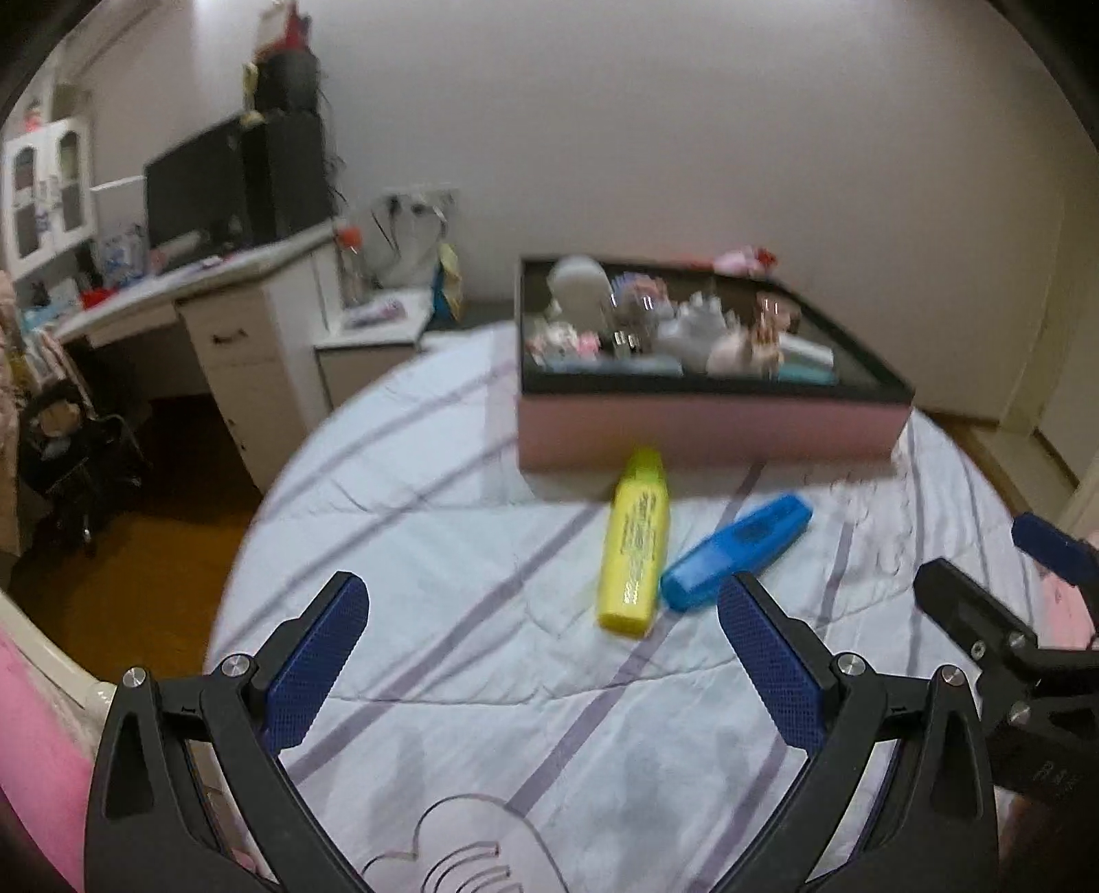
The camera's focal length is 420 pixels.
1. Suppose the blue highlighter at (739, 549) gets flicked horizontally so it leaves the picture as soon as possible. Does it go left or right? Format: JSON
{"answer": "right"}
2. Moving sideways, through which edge could the blue highlighter at (739, 549) leave the frame only after the longer trip: right or left? Format: JSON
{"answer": "left"}
